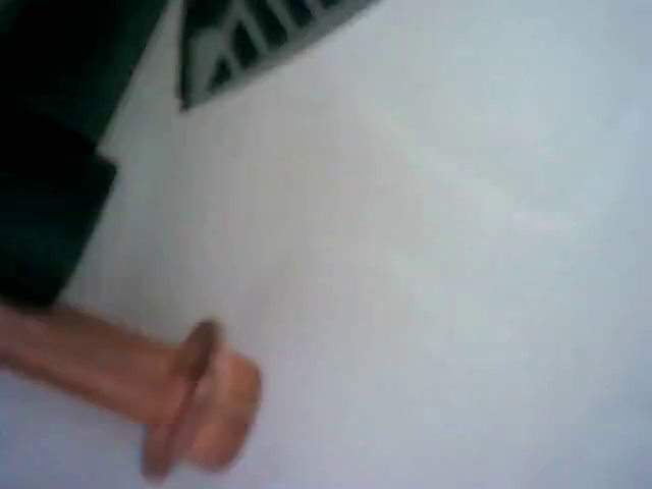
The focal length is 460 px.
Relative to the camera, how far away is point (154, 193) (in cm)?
16.9

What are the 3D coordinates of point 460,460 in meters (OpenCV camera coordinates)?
(0.040, 0.069, 0.147)

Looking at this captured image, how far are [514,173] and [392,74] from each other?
1.97 inches

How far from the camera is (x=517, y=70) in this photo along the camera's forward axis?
14.2 cm

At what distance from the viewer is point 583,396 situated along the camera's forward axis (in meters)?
0.140

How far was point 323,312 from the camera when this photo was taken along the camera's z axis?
157 mm

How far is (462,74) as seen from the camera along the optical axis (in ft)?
0.476

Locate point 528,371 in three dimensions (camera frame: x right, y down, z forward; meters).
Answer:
(0.059, 0.039, 0.143)

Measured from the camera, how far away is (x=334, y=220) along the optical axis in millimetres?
155

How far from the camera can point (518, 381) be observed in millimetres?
144

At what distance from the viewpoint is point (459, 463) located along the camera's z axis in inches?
5.81

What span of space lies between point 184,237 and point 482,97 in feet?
0.368

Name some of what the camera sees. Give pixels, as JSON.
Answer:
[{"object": "copper bolt", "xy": [154, 391]}]

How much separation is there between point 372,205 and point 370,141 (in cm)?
2.1
